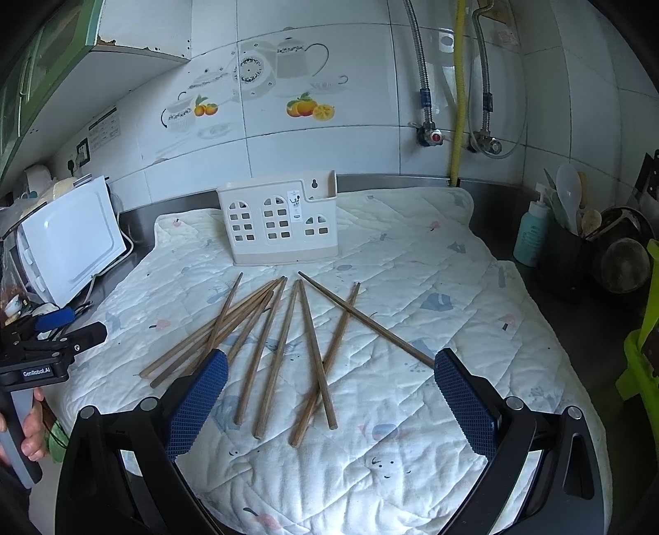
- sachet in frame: NO.
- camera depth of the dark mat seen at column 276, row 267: Not found.
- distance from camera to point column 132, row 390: 213mm.
